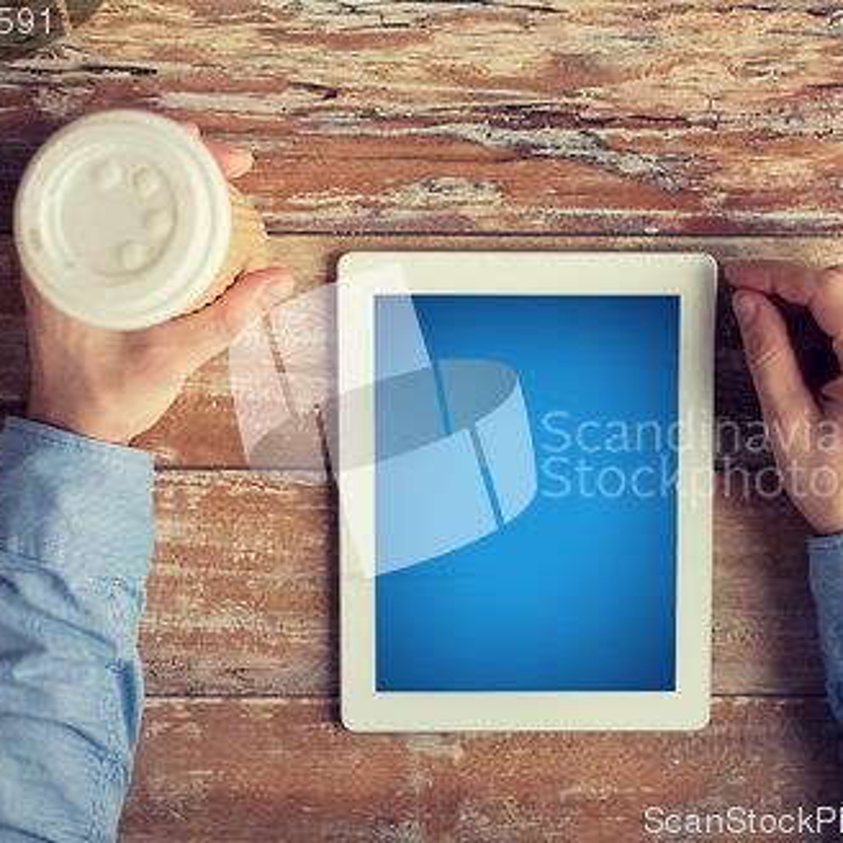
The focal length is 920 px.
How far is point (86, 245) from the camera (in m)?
0.360
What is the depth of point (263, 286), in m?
0.432
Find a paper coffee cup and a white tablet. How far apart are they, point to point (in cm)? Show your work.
Paper coffee cup: pixel (132, 222), depth ≈ 35.9 cm
White tablet: pixel (525, 489), depth ≈ 48.4 cm
Difference across the image ≈ 18.9 cm
Depth difference = 48.4 - 35.9 = 12.5 cm
Total distance = √(difference across the image² + depth difference²) = √(18.9² + 12.5²) = 22.7 cm
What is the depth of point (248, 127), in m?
0.478
